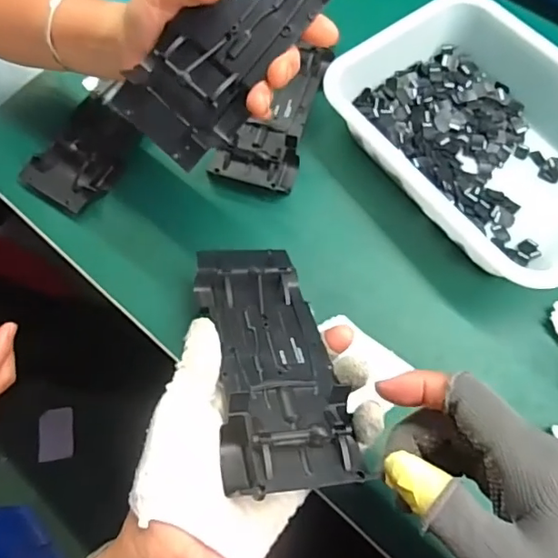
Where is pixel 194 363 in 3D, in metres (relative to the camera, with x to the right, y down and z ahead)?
(-0.050, 0.049, 0.313)

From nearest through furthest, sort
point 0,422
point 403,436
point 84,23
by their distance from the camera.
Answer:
point 403,436
point 84,23
point 0,422

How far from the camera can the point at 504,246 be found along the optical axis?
45.1 cm

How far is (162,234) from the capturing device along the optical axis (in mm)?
460

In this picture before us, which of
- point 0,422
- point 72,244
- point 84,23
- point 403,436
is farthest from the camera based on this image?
point 0,422

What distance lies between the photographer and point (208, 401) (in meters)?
0.303

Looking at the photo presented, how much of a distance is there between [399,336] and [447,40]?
0.284 m

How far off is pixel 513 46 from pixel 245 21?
28.2 cm

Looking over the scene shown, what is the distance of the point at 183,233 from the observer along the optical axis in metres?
0.460

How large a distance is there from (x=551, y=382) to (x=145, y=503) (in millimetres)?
311

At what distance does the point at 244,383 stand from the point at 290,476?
0.192 ft

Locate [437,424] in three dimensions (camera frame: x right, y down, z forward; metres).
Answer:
(0.084, 0.077, 0.300)

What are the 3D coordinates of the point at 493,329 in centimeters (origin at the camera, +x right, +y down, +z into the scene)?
(16.7, 3.8, 43.5)

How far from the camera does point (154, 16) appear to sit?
1.043ft

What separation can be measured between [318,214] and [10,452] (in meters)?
0.927

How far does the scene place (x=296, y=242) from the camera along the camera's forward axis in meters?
0.459

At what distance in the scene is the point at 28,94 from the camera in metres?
0.501

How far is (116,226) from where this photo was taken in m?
0.460

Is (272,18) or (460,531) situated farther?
(272,18)

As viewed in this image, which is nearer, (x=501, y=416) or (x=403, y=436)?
(x=501, y=416)

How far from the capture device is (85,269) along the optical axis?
1.443 ft

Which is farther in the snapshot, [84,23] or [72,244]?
[72,244]

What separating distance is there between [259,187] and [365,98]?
0.430ft
